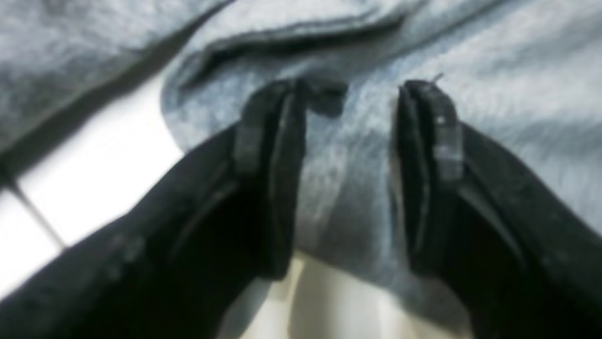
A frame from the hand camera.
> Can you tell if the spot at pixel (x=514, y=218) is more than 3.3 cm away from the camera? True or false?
True
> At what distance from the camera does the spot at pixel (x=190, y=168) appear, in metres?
Depth: 0.084 m.
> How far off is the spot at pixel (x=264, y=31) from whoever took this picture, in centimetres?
It's roughly 10.7 cm from the lens.
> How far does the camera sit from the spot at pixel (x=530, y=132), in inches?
Approximately 4.5 in.
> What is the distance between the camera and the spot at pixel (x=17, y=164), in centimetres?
I'd estimate 11.8 cm.
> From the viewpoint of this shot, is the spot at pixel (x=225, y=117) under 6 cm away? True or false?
False
